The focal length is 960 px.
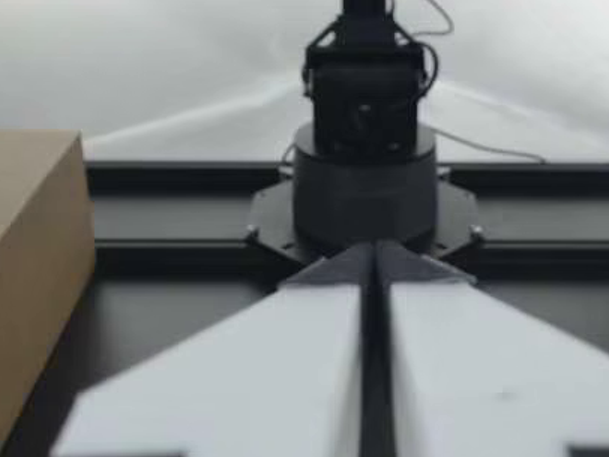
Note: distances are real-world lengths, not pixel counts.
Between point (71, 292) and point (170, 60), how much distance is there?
1.109ft

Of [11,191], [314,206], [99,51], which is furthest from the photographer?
[99,51]

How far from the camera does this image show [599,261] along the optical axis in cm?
78.8

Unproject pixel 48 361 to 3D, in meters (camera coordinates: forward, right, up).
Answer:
(0.697, -0.180, -0.095)

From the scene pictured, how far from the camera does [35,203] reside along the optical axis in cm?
66.6

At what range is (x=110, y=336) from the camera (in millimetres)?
725

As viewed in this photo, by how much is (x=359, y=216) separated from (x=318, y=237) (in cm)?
4.4

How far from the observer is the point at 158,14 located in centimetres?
97.1

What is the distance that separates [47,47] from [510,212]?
18.79 inches

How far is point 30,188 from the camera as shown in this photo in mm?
667

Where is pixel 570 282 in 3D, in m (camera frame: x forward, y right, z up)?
(0.766, 0.216, -0.044)

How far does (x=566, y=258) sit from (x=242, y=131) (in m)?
0.414

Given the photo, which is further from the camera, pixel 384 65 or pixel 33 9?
pixel 33 9

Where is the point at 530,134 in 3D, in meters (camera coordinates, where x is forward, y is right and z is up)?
(1.022, 0.244, 0.103)

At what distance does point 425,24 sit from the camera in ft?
3.356

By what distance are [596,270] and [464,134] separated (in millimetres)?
288

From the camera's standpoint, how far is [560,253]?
2.588 feet

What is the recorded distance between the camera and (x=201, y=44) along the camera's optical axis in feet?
3.284

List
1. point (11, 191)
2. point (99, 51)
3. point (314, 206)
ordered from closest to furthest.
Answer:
point (11, 191) → point (314, 206) → point (99, 51)

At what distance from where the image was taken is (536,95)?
101.3 centimetres

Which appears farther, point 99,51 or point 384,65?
point 99,51

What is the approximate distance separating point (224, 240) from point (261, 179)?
0.148 meters

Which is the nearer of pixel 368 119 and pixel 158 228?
pixel 368 119
